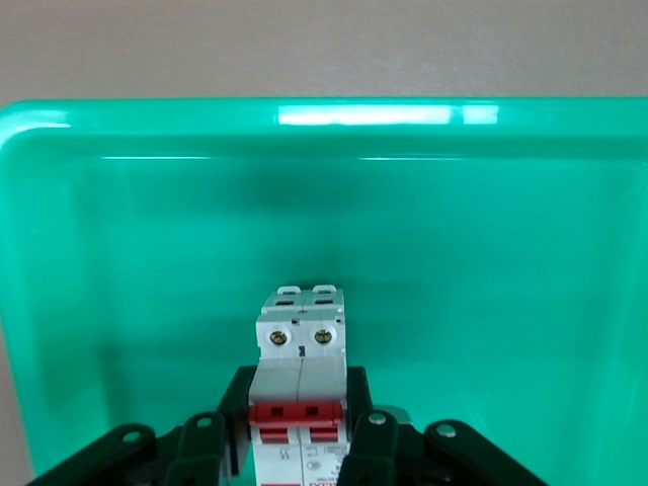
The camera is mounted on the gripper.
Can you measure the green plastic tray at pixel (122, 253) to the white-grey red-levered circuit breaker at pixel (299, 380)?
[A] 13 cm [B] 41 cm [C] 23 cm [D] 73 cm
A
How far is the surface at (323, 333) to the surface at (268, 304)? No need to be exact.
3 cm
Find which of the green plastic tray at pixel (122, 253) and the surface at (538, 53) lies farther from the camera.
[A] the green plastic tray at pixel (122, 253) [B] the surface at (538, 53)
A
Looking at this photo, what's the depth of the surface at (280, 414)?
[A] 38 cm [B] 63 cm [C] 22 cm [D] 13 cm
D
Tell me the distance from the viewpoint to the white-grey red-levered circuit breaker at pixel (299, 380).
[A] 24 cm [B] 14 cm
B
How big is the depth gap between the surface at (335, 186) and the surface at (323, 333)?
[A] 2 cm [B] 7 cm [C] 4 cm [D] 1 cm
C
